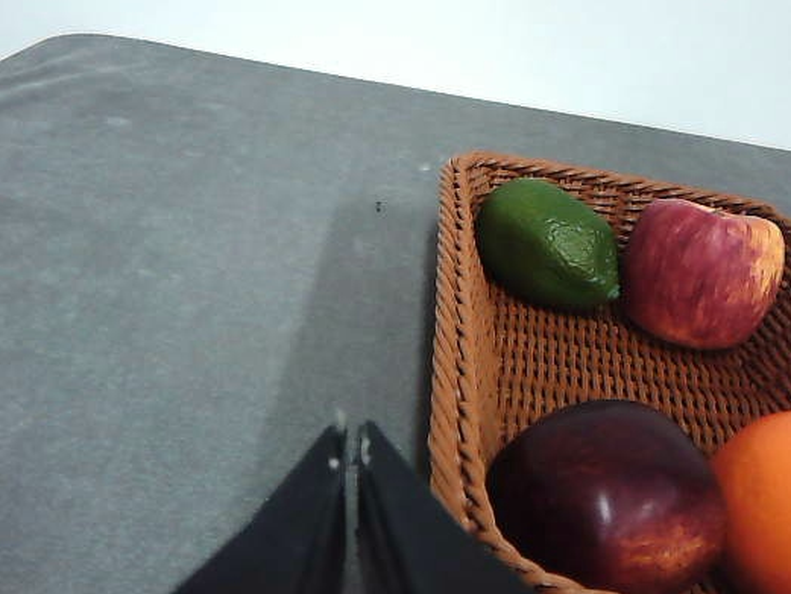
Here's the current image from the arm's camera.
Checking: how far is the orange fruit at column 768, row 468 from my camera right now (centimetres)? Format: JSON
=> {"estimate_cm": 21.4}
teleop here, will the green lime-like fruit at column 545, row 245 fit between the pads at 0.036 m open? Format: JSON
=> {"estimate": false}
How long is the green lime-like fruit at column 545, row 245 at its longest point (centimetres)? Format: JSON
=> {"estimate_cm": 8.1}
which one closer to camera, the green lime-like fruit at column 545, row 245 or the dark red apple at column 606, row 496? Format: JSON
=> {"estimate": "dark red apple"}
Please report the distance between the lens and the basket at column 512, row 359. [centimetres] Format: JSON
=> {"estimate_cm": 32.6}
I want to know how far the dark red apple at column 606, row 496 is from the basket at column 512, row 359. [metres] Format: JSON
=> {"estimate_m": 0.135}
